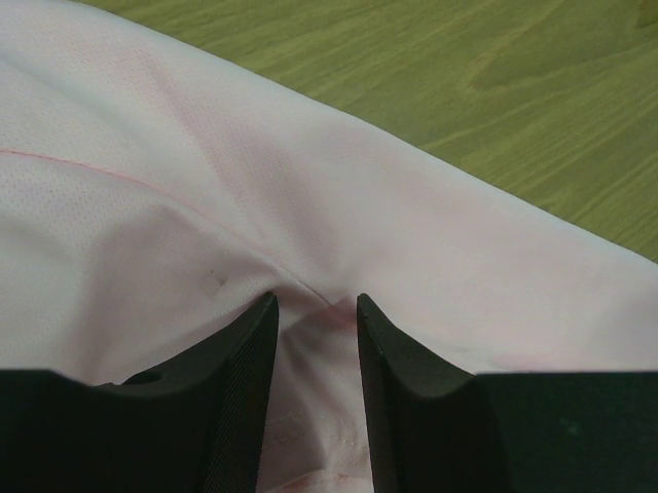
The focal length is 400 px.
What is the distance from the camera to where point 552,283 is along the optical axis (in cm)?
20.8

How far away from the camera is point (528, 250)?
203 mm

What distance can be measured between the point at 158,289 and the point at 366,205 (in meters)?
0.09

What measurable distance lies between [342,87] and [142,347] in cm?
12.7

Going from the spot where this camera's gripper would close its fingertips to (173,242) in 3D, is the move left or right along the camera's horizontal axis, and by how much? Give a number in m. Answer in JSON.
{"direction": "left", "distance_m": 0.046}

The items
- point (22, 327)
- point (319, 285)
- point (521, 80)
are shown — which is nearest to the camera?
point (22, 327)

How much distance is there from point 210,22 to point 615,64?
22.4 cm

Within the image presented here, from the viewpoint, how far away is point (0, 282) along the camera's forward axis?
0.12 m

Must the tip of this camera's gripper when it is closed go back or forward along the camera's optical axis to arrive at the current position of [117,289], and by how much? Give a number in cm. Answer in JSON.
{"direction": "back", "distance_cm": 2.1}

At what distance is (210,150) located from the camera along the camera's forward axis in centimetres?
14.2

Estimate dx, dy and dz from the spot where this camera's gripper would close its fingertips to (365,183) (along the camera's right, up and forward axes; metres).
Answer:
(0.020, 0.047, 0.017)

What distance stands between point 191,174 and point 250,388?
0.257 ft

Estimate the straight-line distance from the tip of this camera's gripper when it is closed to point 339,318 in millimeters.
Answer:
19

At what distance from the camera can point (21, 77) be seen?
0.12m

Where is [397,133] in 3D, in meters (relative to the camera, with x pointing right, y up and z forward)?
(0.029, 0.052, 0.177)

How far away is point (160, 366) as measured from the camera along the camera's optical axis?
8.2 cm

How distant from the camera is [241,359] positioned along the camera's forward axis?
0.294ft

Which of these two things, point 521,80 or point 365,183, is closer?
point 365,183

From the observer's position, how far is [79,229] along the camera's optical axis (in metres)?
0.12

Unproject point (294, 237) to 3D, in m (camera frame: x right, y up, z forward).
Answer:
(-0.014, 0.005, 0.153)

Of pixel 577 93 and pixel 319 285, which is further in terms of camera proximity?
pixel 577 93

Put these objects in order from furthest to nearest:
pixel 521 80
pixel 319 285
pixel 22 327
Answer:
pixel 521 80
pixel 319 285
pixel 22 327

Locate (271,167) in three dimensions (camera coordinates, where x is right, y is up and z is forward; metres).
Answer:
(-0.022, 0.031, 0.149)

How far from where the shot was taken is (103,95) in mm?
130

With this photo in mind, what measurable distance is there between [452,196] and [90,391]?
0.554 ft

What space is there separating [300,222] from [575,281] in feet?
0.51

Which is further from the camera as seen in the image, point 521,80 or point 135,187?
point 521,80
